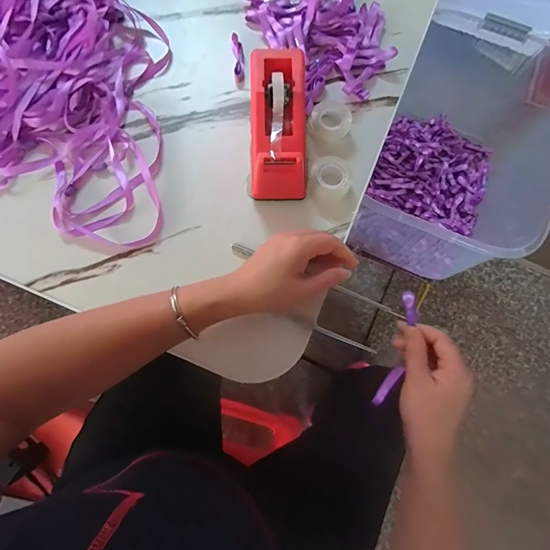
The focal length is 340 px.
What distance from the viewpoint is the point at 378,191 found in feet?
2.574

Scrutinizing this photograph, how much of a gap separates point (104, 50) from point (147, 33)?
0.219 ft

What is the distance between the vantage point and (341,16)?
448 mm

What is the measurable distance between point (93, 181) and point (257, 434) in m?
0.800

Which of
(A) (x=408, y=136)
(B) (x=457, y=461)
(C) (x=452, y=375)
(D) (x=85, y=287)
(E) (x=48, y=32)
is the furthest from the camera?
(B) (x=457, y=461)

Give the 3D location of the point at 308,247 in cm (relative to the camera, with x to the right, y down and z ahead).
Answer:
(3.0, -2.5, 30.3)

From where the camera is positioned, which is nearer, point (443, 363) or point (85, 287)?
point (443, 363)

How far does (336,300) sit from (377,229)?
398 millimetres

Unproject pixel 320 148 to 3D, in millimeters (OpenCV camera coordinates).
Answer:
(56, -155, 414)

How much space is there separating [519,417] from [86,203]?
1291 millimetres

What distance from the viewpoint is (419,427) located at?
30.2 centimetres

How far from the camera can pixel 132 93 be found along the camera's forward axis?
0.427 meters

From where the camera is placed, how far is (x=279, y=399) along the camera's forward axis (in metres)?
1.006

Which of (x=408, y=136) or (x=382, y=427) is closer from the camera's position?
(x=382, y=427)

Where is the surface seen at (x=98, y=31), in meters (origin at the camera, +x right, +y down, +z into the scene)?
(-0.224, -0.309, 0.428)

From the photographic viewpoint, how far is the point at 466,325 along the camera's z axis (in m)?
1.102

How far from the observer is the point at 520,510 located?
930mm

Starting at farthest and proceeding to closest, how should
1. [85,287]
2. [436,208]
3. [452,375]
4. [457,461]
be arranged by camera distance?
[457,461] → [436,208] → [85,287] → [452,375]

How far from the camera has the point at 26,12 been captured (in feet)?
1.424

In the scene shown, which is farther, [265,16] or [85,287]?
[265,16]

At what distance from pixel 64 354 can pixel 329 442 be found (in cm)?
36.3

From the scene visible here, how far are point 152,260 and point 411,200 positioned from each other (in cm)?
61.8

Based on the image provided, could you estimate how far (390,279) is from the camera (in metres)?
1.145
